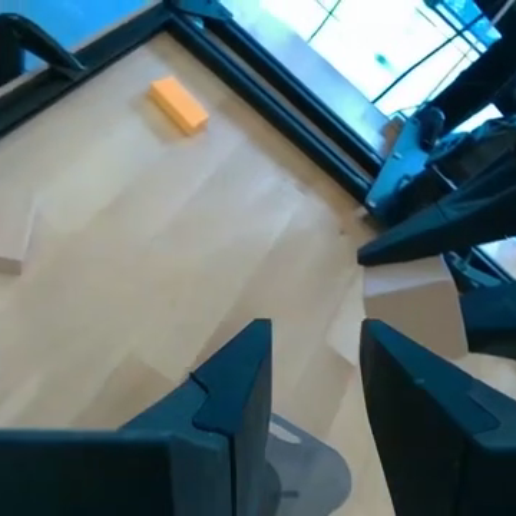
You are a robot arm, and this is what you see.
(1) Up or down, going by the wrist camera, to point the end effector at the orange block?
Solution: Head up to aim at the orange block.
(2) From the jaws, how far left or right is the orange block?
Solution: It's 0.106m to the left.
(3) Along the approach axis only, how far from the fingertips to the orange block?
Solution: Looks like 0.411m.
